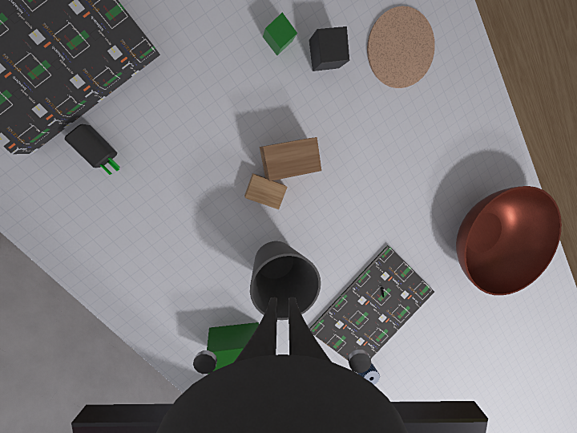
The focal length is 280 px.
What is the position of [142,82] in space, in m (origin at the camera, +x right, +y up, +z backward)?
(-0.180, 0.165, -0.350)

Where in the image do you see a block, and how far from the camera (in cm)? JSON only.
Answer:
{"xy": [291, 159], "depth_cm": 36.2}

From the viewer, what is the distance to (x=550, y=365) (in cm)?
62.7

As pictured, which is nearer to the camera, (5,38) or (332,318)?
(5,38)

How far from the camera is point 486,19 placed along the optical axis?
1199 mm

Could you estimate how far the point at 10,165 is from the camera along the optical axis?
0.342 m

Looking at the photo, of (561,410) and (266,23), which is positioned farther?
(561,410)

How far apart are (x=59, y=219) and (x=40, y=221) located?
2.2 cm

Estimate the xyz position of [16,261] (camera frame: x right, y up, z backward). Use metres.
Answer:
(-0.634, -0.104, -0.663)

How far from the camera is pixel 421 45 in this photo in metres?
0.404

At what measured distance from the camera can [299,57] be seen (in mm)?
379

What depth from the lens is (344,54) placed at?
0.353 meters

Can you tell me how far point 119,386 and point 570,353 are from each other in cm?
104.4

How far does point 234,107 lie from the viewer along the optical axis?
1.237 ft

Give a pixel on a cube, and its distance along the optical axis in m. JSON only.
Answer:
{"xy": [279, 34], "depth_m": 0.343}

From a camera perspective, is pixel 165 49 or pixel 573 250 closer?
pixel 165 49

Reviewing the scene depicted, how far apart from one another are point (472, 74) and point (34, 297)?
96.7 centimetres

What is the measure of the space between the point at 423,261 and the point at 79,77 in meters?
0.548

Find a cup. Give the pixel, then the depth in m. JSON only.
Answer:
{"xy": [283, 279], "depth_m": 0.437}

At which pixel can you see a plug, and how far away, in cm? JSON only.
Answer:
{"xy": [92, 147], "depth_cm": 33.2}

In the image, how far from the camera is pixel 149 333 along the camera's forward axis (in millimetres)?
425

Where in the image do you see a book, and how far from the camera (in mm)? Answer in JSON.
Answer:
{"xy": [62, 64], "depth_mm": 302}
